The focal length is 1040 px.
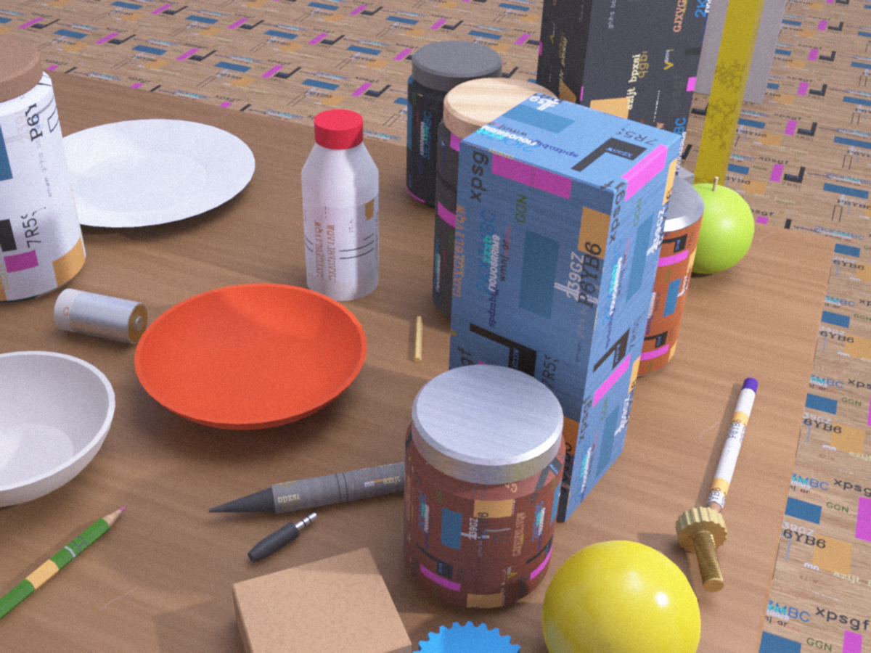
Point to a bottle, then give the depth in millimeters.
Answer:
(340, 209), 646 millimeters

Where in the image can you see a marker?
[321,490]

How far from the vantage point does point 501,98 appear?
0.607 metres

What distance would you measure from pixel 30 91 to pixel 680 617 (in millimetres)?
469

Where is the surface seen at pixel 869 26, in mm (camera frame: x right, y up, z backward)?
(1608, 1112, -3855)

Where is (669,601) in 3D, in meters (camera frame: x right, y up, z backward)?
(0.094, -0.111, -0.419)

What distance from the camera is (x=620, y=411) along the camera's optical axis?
545 millimetres

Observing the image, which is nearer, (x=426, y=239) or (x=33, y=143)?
(x=33, y=143)

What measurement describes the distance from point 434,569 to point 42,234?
34.8 centimetres

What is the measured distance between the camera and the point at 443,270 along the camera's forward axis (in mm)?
651

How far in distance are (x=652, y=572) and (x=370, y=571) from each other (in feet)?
0.419

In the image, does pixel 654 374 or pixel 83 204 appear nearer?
pixel 654 374

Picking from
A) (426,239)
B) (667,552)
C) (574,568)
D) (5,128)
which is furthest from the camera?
(426,239)

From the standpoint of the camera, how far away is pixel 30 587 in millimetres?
483

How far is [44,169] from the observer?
63.7cm

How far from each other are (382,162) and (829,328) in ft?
5.655

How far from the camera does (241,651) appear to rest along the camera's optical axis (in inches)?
18.33

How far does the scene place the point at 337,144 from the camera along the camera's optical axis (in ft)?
2.065

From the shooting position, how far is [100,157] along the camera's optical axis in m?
0.826
